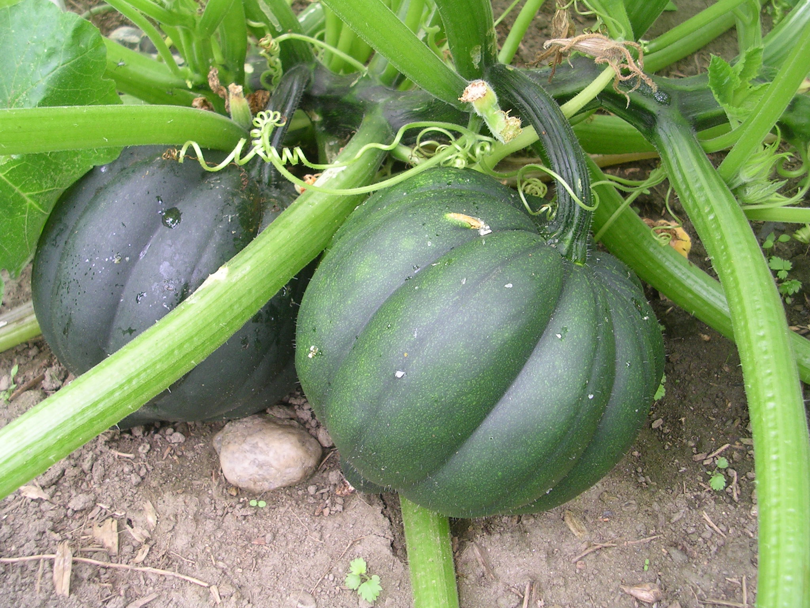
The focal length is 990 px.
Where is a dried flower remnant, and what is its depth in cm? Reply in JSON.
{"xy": [608, 57], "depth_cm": 35.4}
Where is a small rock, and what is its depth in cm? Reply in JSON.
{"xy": [265, 453], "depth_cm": 41.7}
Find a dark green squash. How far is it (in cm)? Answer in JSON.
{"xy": [477, 339], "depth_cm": 32.2}
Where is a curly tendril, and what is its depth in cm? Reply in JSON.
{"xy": [334, 168], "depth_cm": 38.7}
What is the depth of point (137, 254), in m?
0.38
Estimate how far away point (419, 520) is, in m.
0.39
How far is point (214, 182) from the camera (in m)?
0.40
